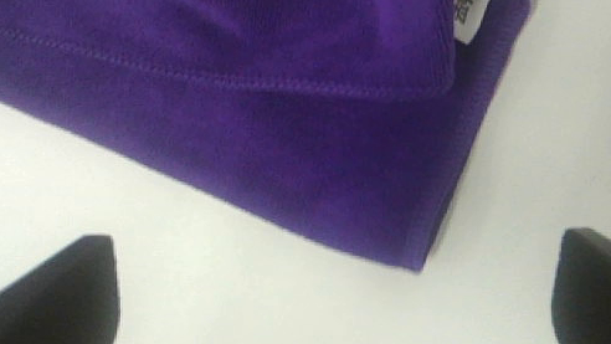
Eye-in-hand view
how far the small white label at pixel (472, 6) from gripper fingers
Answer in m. 0.128
